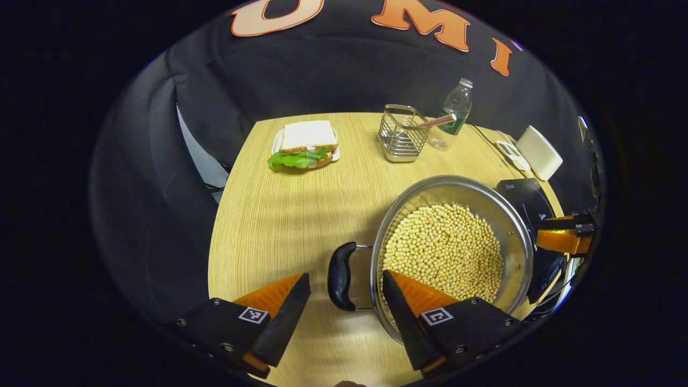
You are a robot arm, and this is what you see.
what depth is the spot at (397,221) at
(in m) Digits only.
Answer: 0.216
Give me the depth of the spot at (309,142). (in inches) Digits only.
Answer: 11.6
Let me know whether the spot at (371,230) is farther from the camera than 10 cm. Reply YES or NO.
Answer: YES
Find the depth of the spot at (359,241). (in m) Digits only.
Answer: 0.236
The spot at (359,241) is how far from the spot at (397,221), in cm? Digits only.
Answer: 6.3
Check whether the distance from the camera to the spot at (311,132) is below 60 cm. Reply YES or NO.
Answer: YES
